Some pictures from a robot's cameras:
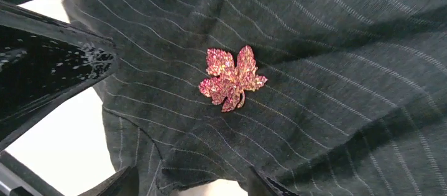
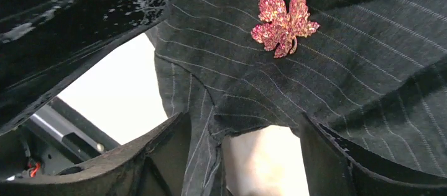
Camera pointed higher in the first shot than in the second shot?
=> yes
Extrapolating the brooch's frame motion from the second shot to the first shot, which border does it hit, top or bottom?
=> bottom
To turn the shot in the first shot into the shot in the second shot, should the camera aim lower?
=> yes
